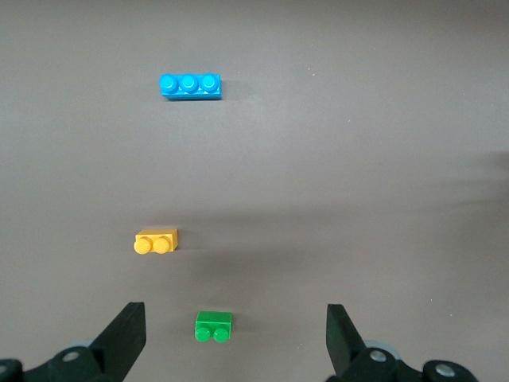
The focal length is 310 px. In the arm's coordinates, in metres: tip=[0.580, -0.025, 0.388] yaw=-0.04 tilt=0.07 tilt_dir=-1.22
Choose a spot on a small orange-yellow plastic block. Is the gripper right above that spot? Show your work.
Small orange-yellow plastic block: at (160, 242)
Where the gripper would land: (245, 194)
Error right in the picture ≈ -0.142 m
Error up in the picture ≈ -0.067 m
Picture right, in the arm's axes = (cos(yaw), sin(yaw)) = (cos(-0.04), sin(-0.04)) = (0.999, -0.040)
Picture up, in the arm's axes = (-sin(yaw), cos(yaw)) = (0.040, 0.999)
Move = error right · picture right + error up · picture up = -0.142 · (0.999, -0.040) + (-0.067) · (0.040, 0.999) = (-0.145, -0.061) m
Goal = tip + move = (0.580, -0.025) + (-0.145, -0.061) = (0.435, -0.086) m
Length of the move = √((-0.145)² + (-0.061)²) = 0.157 m
Lined up (within 0.02 m)? 0.157 ≥ 0.02, so no
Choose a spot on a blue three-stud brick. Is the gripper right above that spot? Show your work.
Blue three-stud brick: at (177, 87)
Where the gripper would land: (245, 194)
Error right in the picture ≈ -0.103 m
Error up in the picture ≈ 0.182 m
Picture right, in the arm's axes = (cos(yaw), sin(yaw)) = (cos(-0.04), sin(-0.04)) = (0.999, -0.040)
Picture up, in the arm's axes = (-sin(yaw), cos(yaw)) = (0.040, 0.999)
Move = error right · picture right + error up · picture up = -0.103 · (0.999, -0.040) + 0.182 · (0.040, 0.999) = (-0.096, 0.186) m
Goal = tip + move = (0.580, -0.025) + (-0.096, 0.186) = (0.484, 0.161) m
Length of the move = √((-0.096)² + 0.186²) = 0.209 m
Lined up (within 0.02 m)? 0.209 ≥ 0.02, so no
